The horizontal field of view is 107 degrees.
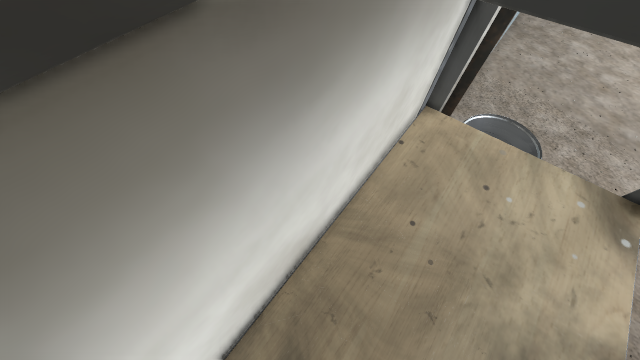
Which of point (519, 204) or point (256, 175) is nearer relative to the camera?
point (256, 175)

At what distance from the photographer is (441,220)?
1.431 feet

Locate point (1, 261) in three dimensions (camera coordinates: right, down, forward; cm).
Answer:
(-9.4, 2.4, 7.1)

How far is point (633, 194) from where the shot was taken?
446 mm

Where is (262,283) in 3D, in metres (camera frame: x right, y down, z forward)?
(-0.074, 0.132, 0.305)

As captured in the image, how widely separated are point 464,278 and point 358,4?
0.417 meters

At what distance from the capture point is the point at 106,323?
0.119 m

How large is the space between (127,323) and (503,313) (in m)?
0.464

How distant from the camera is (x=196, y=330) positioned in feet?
0.708

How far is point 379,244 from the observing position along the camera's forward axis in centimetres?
41.5

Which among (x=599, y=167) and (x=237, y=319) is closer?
(x=237, y=319)

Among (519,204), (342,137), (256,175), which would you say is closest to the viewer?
(256,175)

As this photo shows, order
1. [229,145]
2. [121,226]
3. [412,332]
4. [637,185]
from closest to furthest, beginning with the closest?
[121,226] → [229,145] → [412,332] → [637,185]

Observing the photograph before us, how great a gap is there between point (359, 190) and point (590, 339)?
1.301 ft

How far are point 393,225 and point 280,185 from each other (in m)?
0.301

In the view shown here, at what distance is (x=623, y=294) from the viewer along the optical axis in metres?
0.373

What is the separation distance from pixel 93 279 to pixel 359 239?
0.365 meters

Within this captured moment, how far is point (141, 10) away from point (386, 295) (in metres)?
0.414

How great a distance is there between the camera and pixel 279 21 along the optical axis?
4.10 inches

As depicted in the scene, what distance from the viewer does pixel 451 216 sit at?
0.440m

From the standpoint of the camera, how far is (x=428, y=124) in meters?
0.555

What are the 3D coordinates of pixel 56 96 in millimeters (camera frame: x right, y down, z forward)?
(-67, -21, 61)
